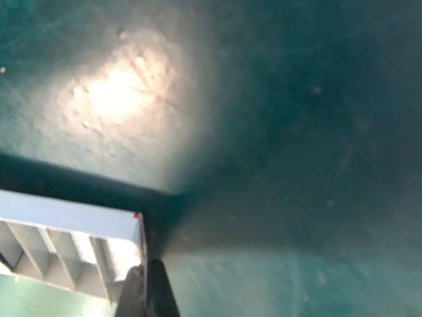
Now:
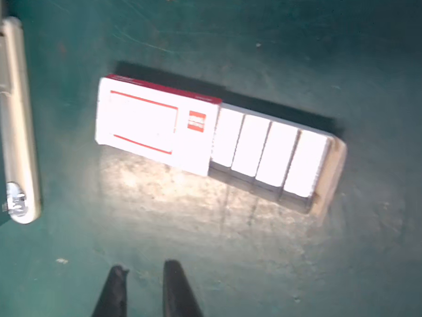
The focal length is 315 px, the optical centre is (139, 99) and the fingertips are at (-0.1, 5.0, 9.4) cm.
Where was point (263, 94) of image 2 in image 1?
[47, 150]
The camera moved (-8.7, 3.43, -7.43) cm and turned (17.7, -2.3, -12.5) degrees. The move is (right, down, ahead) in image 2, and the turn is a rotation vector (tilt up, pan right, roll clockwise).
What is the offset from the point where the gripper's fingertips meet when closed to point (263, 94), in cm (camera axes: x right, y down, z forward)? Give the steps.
Match in image 1: (47, 150)
Lens distortion: small
Without the rotation = (47, 150) rotated by (-17.7, 2.3, 12.5) degrees = (32, 234)
Disparity in x = 32 - 263 = -231 px
Pixels from centre = 32 - 139 = -107 px
Depth = (focal length · move right - pixels from centre · move ahead) / disparity = (315 · (-8.7) - (-107) · (-7.43)) / (-231) = (-2740.5 - 795.01) / (-231) = -3535.51 / (-231) = 15.3 cm
Right of the camera = (x - centre x) · depth / focal length = (263 - 139) · 15.3 / 315 = 6.0 cm
Down from the camera = (y - centre y) · depth / focal length = (94 - 99) · 15.3 / 315 = -0.2 cm
From the fingertips = (right, down, depth) - fingertips = (6.0, -0.2, 15.3) - (-0.1, 5.0, 9.4) = (6.1, -5.2, 5.9) cm
Between the fingers? no
